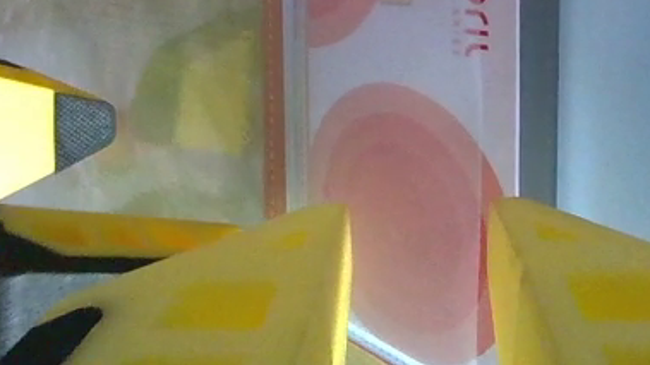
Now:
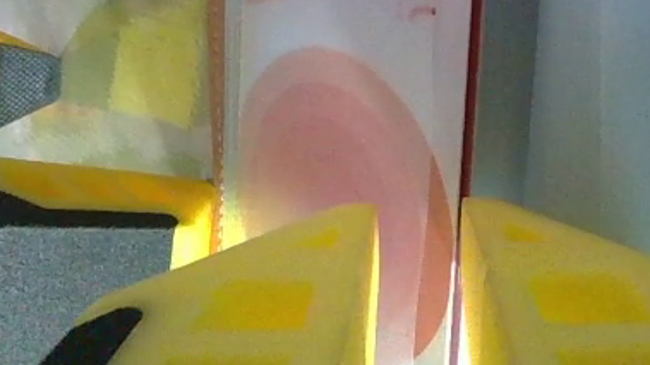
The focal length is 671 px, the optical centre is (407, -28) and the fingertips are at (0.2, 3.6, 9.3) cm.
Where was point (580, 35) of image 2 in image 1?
[602, 64]
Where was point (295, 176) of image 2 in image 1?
[365, 196]
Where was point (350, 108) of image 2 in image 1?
[414, 134]
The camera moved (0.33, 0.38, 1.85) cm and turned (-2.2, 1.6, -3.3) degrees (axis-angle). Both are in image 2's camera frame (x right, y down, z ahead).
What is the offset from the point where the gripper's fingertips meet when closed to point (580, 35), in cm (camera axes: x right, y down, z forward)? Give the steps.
Same point in image 1: (602, 64)
Lens distortion: small
With the camera's turn undone = (602, 64) rotated by (2.2, -1.6, 3.3) degrees = (576, 48)
Disparity in y = 48 - 35 = 13 px
Pixels from centre = 48 - (-28) = 76 px
Depth = (focal length * move down - pixels from centre * move ahead) / disparity = (671 * 0.38 - 76 * 1.85) / 13 = (254.98 - 140.6) / 13 = 114.38 / 13 = 8.8 cm
Right of the camera = (x - centre x) * depth / focal length = (580 - 407) * 8.8 / 671 = 2.3 cm
Down from the camera = (y - centre y) * depth / focal length = (35 - (-28)) * 8.8 / 671 = 0.8 cm
From the fingertips = (right, down, depth) - fingertips = (2.3, 0.8, 8.8) - (0.2, 3.6, 9.3) = (2.1, -2.8, -0.5) cm
Between the fingers? no
